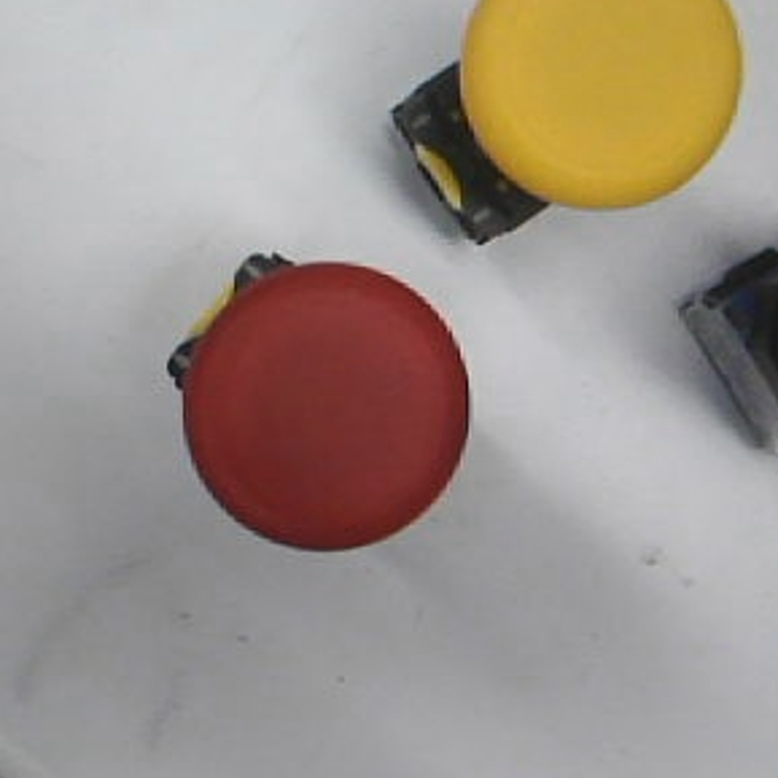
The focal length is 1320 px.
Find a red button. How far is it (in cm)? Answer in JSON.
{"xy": [324, 389], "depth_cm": 17.3}
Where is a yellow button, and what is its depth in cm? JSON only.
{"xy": [598, 65], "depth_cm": 17.6}
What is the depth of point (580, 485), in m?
0.251
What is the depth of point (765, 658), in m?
0.254
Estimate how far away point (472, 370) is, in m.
0.250
